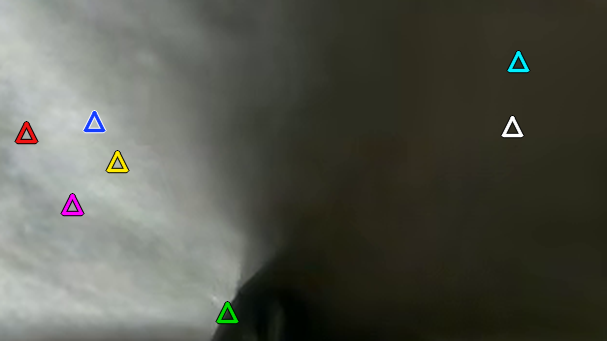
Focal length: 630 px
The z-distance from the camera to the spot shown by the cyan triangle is 3 inches.
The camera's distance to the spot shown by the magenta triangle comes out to 4 inches.
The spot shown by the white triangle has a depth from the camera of 3 inches.
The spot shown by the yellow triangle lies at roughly 3 inches from the camera.
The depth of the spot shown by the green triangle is 4 inches.
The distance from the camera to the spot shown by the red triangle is 3 inches.
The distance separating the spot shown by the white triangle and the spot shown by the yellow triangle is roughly 2 inches.
